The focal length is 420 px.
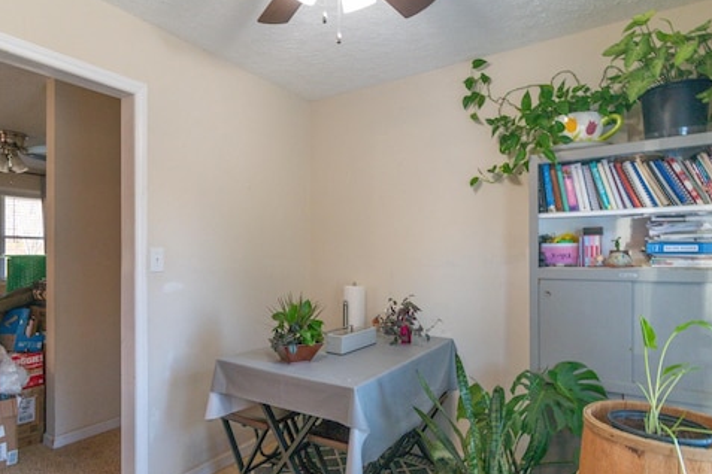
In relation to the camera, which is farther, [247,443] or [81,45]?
[247,443]

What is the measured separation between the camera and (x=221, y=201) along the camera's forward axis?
2437mm

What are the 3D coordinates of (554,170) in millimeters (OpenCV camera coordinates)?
(949, -319, 2183)

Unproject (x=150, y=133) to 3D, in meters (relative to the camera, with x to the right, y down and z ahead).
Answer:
(-1.03, -0.52, 2.01)

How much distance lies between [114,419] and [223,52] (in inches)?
104

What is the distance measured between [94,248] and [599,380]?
10.1ft

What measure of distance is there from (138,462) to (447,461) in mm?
1444

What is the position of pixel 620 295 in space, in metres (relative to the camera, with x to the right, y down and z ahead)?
(1.12, 0.26, 1.94)

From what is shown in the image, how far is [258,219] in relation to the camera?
2721 millimetres

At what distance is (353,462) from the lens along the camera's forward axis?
4.84 feet

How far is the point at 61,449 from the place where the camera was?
247 centimetres

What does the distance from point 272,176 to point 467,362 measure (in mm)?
1713

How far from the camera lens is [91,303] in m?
2.74

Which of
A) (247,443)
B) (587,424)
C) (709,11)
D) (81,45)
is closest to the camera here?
(587,424)

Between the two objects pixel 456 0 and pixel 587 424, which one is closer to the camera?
pixel 587 424

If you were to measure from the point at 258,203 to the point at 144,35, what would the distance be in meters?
1.13

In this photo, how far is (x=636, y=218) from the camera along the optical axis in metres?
2.13

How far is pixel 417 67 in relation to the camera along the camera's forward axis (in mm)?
2649

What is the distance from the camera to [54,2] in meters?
1.64

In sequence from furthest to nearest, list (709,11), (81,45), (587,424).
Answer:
(709,11), (81,45), (587,424)

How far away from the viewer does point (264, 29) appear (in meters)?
2.12

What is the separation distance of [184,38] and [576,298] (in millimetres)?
2336

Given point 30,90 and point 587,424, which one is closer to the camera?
point 587,424
